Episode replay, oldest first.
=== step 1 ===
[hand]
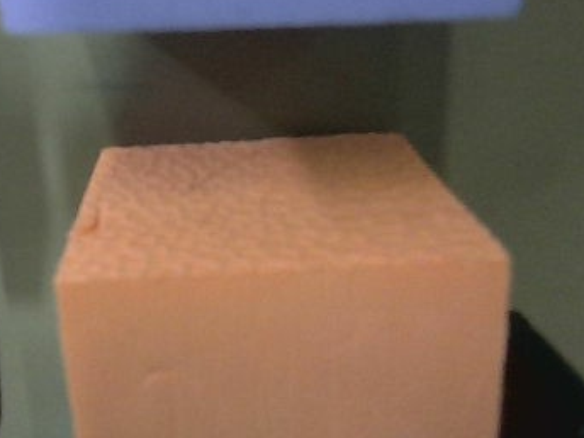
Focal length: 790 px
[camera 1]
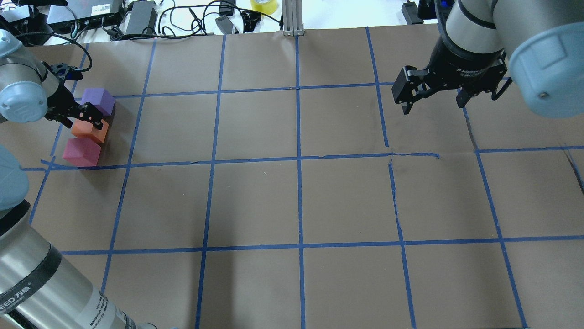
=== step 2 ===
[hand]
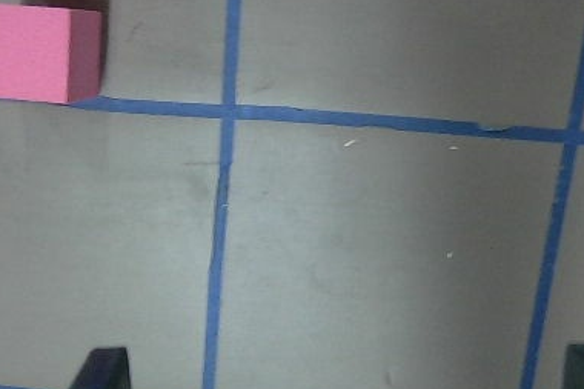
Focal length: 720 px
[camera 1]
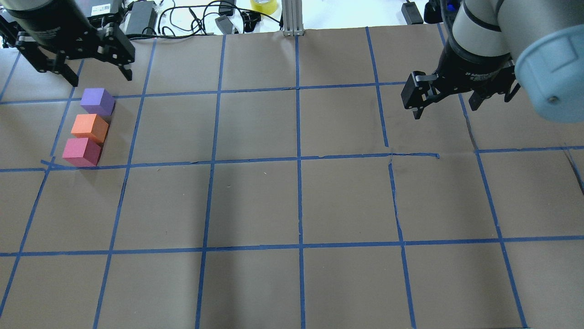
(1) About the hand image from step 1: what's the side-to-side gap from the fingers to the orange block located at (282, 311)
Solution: Right by 0.3 centimeters.
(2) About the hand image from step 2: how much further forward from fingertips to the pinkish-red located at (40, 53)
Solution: Approximately 30.5 centimeters.
